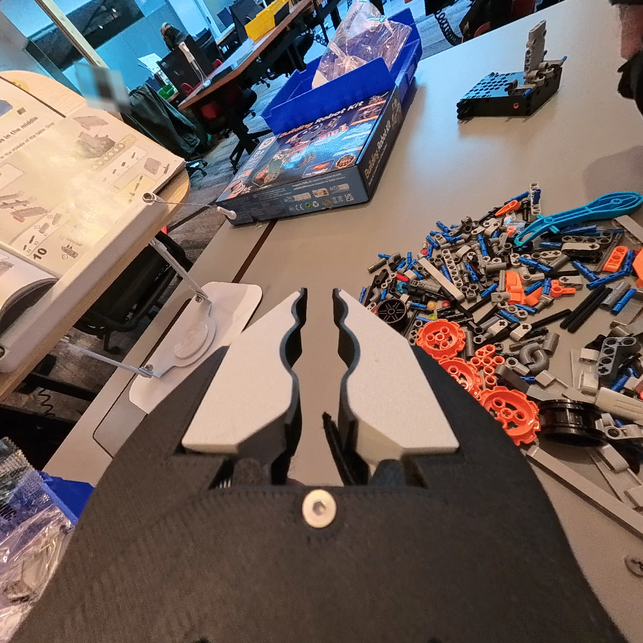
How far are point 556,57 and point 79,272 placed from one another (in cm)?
68.7

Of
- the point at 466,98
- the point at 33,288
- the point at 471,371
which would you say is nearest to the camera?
the point at 471,371

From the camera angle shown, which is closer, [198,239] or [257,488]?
[257,488]

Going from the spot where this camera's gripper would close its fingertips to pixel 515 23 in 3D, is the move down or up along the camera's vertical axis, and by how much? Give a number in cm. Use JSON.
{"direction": "up", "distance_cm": 54.9}

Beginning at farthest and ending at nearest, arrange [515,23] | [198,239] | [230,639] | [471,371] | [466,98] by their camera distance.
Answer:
[198,239] → [515,23] → [466,98] → [471,371] → [230,639]

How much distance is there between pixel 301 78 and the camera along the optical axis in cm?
66.9

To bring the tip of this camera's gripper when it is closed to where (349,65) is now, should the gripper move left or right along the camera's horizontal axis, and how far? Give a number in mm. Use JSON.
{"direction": "right", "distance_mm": 57}

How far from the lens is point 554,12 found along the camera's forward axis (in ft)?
1.552

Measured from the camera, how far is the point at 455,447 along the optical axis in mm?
63

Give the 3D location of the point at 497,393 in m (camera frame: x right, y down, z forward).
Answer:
(0.128, 0.052, 0.195)

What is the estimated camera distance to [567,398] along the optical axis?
183 millimetres

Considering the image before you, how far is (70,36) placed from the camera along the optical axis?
460.0 cm

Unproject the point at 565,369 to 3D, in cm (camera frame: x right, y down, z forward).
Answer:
(17.8, 3.5, 19.7)

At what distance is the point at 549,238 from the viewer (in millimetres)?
255

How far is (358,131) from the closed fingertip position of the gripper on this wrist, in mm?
395

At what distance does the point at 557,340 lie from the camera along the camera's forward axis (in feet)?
0.672

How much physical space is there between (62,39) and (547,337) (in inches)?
323.20

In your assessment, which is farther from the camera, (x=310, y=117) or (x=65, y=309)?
(x=310, y=117)

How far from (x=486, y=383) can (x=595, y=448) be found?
0.067m

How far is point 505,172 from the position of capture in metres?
0.324

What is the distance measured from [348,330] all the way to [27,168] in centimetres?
38.5

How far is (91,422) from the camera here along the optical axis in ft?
1.392

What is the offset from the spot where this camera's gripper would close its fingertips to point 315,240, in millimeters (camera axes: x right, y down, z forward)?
(-9, -111, 270)

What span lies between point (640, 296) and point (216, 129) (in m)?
3.327

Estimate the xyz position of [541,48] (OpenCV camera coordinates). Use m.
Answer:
(0.269, -0.334, 0.330)

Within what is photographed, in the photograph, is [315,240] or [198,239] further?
[198,239]

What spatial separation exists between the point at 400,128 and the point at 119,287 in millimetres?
1213
